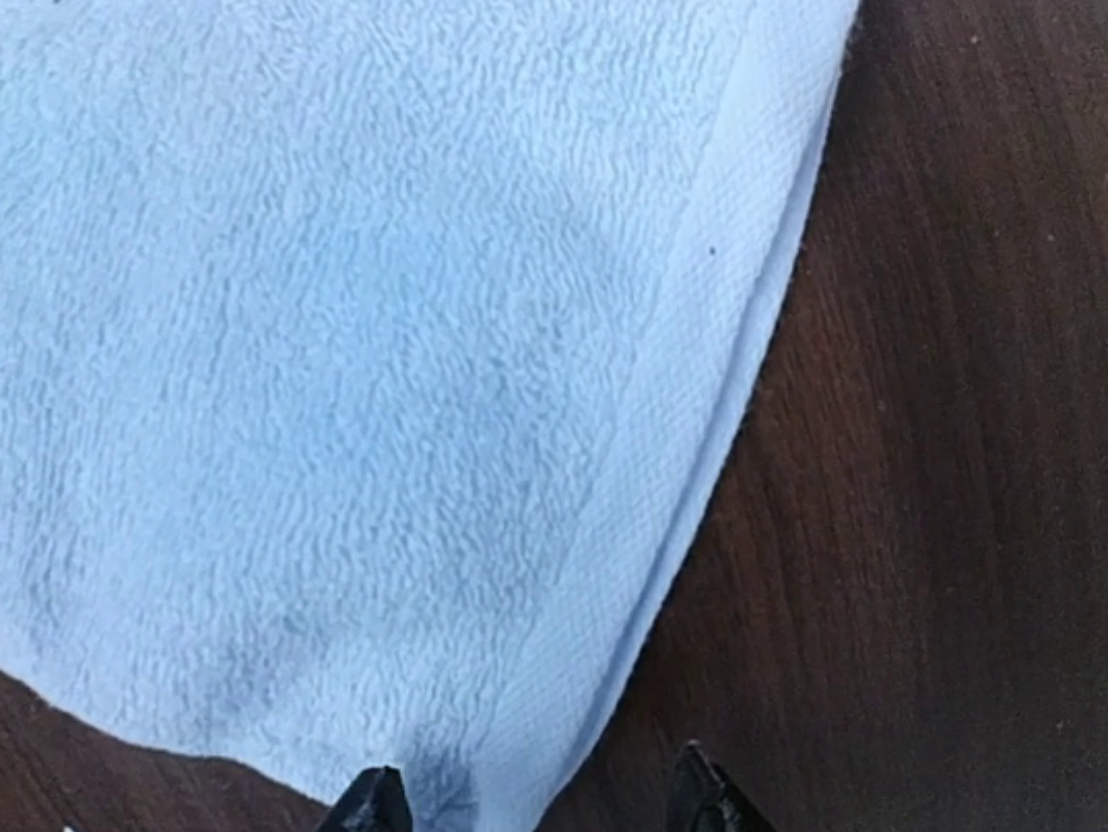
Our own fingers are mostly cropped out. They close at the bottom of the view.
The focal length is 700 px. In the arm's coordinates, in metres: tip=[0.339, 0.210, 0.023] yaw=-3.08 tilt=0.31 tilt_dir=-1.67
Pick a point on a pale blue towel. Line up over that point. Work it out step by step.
Pale blue towel: at (320, 292)
Going straight down, the gripper lands at: (537, 760)
Offset right in the image: about -0.029 m
Offset up in the image: about 0.073 m
Image right, in the arm's axes = (cos(yaw), sin(yaw)) = (cos(-3.08), sin(-3.08)) = (-0.998, -0.062)
Image up, in the arm's axes = (-sin(yaw), cos(yaw)) = (0.062, -0.998)
Move = offset right * image right + offset up * image up = -0.029 * (-0.998, -0.062) + 0.073 * (0.062, -0.998) = (0.033, -0.071) m
Goal = tip + move = (0.339, 0.210) + (0.033, -0.071) = (0.372, 0.139) m
Length of the move = sqrt(0.033^2 + (-0.071)^2) = 0.078 m
Lined up before moving (within 0.02 m)? 0.078 >= 0.02, so no
